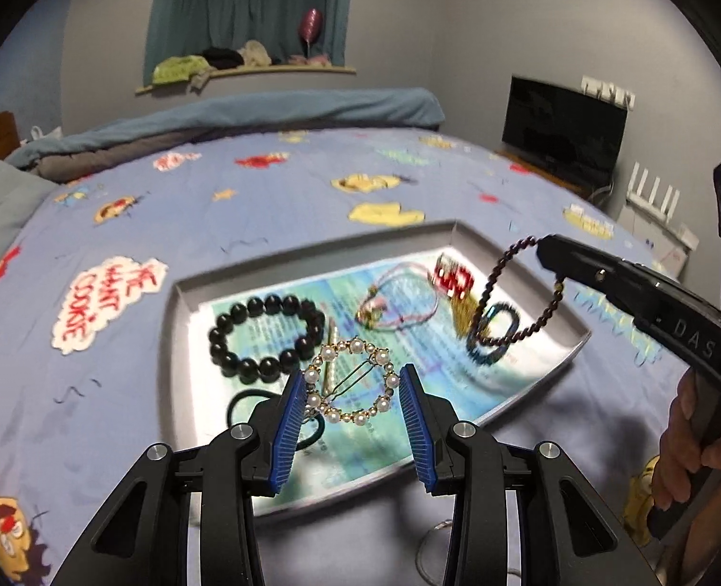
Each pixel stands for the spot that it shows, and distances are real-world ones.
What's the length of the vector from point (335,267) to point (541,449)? 236 mm.
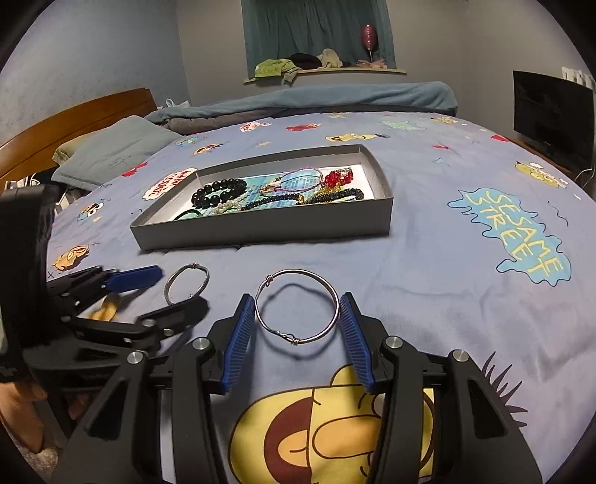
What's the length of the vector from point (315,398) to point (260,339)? 48 mm.
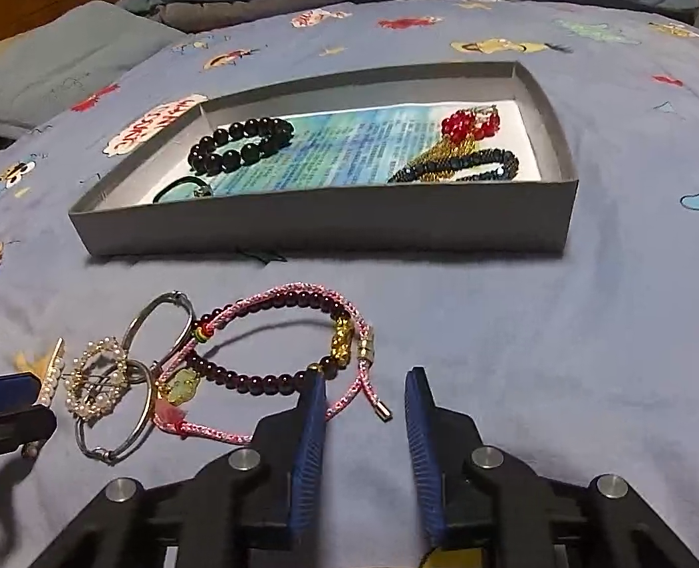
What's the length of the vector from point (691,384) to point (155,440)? 193 mm.
